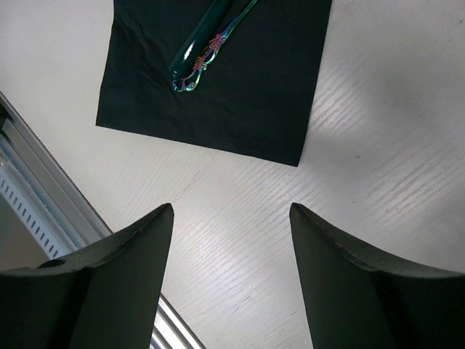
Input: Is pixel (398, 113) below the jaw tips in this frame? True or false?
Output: False.
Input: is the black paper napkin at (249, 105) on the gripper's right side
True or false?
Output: True.
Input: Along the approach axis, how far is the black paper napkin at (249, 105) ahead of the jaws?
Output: About 0.116 meters.
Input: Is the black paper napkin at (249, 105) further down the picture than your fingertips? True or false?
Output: False.
